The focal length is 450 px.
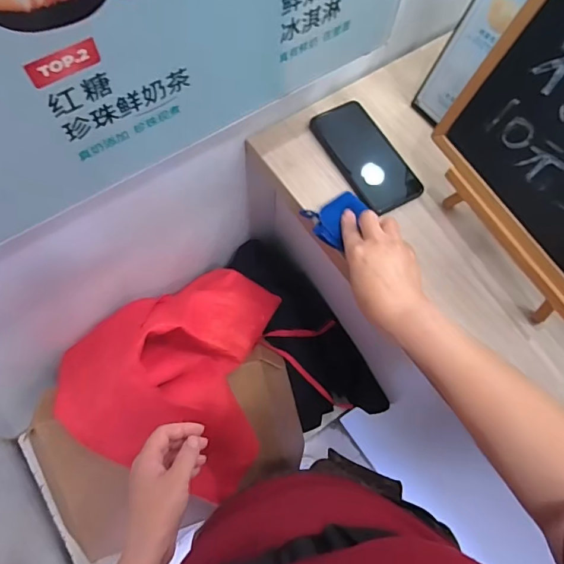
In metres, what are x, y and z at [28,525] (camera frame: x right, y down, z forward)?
(-0.422, 0.405, 0.745)

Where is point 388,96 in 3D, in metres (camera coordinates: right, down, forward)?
(0.141, -0.246, 0.595)

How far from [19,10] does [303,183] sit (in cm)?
35.3

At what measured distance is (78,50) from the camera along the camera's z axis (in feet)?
0.91

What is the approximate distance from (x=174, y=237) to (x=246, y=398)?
0.27 metres

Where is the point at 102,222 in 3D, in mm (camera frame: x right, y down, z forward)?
(-213, -71, 531)

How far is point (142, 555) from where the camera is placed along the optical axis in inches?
14.15

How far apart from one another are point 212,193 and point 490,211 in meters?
0.36

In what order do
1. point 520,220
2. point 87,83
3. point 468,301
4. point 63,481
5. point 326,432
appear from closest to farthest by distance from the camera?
point 87,83 → point 520,220 → point 468,301 → point 63,481 → point 326,432

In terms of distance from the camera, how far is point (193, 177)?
0.57 meters

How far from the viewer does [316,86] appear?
59.2cm

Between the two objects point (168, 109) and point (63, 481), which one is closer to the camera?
point (168, 109)

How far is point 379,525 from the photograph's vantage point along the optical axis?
33.2cm

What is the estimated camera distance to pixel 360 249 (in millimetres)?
447

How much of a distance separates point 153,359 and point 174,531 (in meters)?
0.28

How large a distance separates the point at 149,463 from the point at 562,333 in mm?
443

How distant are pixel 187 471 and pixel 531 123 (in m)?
0.45

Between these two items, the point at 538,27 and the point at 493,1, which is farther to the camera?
the point at 493,1

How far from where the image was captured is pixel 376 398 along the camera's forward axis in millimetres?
813

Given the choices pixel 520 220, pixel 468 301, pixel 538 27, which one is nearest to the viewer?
pixel 538 27

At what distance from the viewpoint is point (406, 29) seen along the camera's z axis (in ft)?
1.98

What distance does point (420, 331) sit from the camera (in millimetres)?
401
